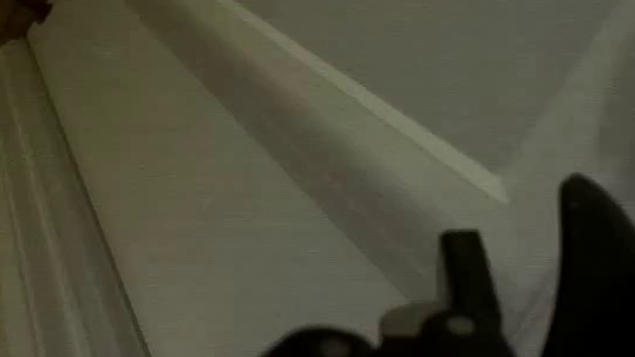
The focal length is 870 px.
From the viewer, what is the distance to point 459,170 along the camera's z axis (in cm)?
30.7

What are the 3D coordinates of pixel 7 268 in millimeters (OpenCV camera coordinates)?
(-204, 60, 598)

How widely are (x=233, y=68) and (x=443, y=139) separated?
8.93 inches

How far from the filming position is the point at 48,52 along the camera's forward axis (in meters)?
0.93

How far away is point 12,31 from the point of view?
106.0 centimetres

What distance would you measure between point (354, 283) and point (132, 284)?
0.623 feet

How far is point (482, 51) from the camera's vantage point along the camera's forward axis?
333 millimetres

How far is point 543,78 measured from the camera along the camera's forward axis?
0.30 m

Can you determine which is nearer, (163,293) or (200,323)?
(200,323)

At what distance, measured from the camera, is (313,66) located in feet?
1.44

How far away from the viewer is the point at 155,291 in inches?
17.61

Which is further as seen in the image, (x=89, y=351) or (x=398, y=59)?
(x=89, y=351)

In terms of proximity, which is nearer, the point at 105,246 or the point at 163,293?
the point at 163,293

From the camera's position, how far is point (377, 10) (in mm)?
417

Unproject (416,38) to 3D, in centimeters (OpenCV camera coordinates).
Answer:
(4.3, -6.1, 37.7)

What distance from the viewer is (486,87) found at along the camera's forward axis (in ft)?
1.05

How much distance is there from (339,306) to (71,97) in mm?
515

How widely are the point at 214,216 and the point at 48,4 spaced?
0.70m

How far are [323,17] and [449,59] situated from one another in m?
0.13

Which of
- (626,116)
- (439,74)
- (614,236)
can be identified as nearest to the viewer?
(614,236)

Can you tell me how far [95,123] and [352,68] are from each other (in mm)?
329

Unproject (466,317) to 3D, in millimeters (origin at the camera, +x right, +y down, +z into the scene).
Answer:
(22, 21, 127)

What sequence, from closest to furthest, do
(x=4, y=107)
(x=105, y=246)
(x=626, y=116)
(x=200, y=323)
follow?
(x=626, y=116)
(x=200, y=323)
(x=105, y=246)
(x=4, y=107)
